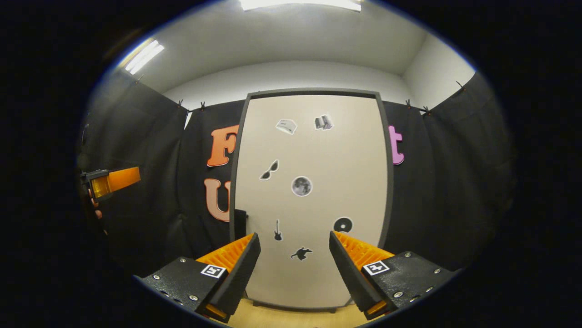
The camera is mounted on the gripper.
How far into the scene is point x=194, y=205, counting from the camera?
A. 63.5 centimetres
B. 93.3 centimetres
A.
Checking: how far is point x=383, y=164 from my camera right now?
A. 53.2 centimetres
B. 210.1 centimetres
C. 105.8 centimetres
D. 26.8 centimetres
D.
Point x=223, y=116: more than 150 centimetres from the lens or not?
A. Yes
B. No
B.
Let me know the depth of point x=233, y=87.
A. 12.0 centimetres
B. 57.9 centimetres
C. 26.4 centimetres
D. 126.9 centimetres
D.
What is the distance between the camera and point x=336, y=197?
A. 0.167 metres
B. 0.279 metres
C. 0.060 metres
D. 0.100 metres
B.
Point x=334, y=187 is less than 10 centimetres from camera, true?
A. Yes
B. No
B.
